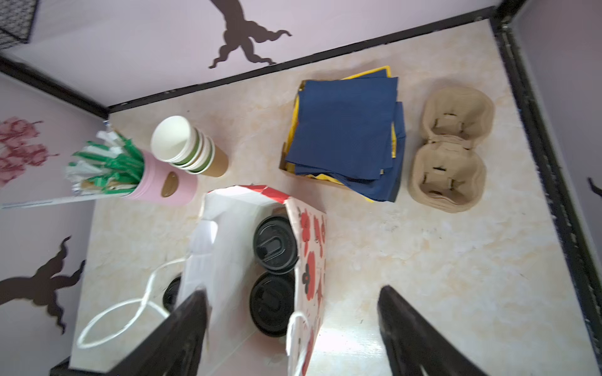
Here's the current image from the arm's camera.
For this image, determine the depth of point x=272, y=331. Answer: 31.7 centimetres
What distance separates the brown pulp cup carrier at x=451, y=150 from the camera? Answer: 37.1 centimetres
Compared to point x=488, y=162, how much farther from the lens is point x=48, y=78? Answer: 20.6 centimetres
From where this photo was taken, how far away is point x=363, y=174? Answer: 40.2 centimetres
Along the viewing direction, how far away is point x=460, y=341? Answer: 36.4 centimetres
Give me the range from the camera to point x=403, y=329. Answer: 7.4 centimetres
